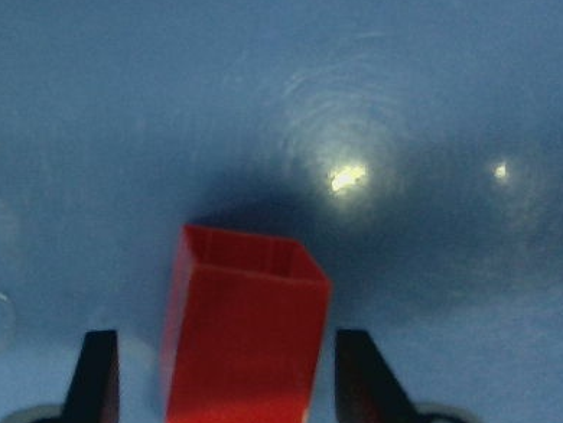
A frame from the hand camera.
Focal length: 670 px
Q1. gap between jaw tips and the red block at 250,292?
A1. Close to 0.027 m.

